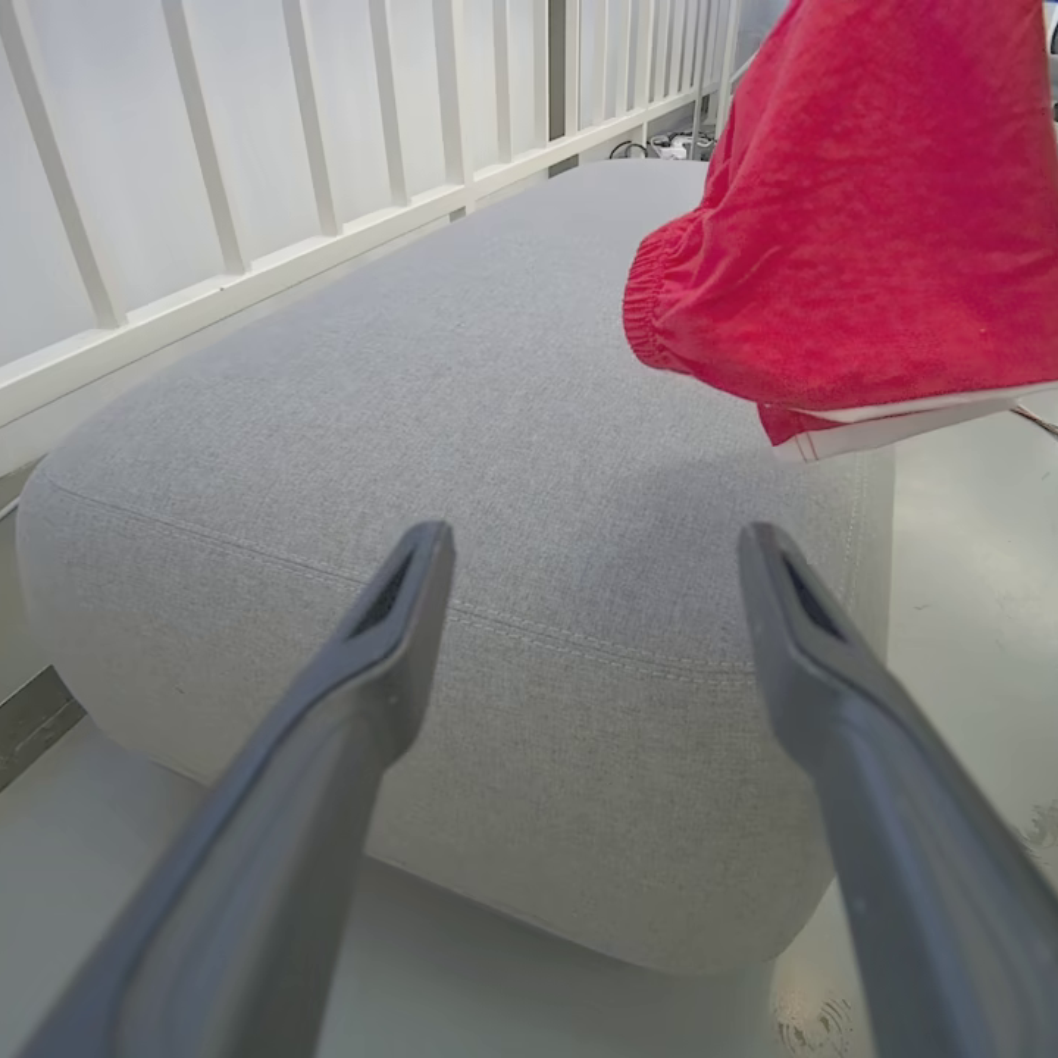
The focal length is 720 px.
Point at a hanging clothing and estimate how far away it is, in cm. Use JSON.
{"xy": [880, 235], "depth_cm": 21.1}
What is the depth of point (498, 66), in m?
1.435
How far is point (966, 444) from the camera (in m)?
1.139
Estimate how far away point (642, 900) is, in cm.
36.7
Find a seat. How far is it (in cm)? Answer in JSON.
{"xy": [456, 440], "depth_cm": 42.2}
